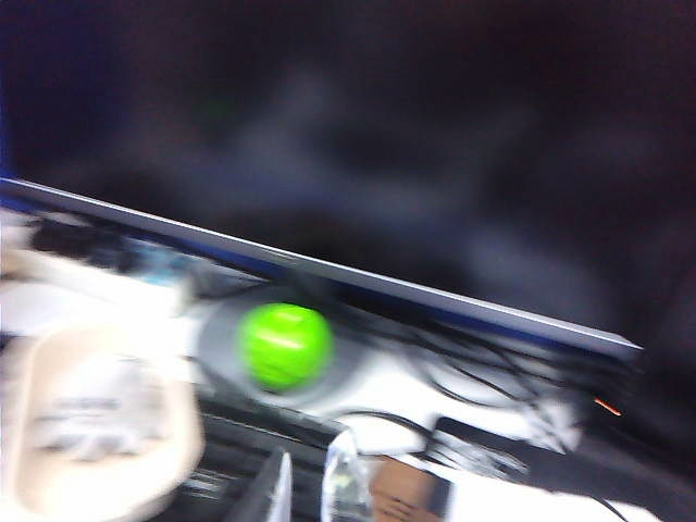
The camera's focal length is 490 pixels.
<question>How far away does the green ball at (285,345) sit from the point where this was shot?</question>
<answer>445 mm</answer>
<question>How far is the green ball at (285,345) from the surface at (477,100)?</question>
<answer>259 mm</answer>
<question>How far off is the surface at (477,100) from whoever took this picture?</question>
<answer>353 mm</answer>
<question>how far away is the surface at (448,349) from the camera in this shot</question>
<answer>588 mm</answer>
